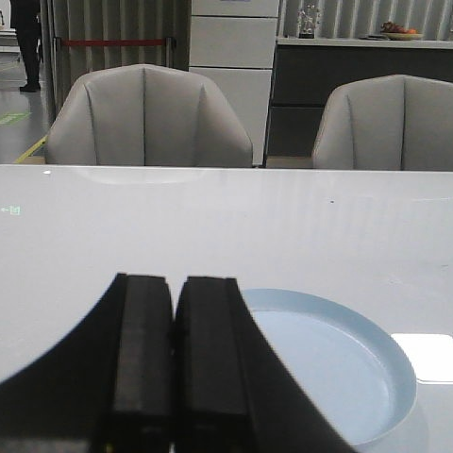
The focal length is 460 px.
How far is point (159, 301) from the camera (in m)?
0.102
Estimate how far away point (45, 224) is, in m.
0.648
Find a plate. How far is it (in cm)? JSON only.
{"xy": [389, 362], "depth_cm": 39.0}
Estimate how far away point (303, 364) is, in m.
0.388
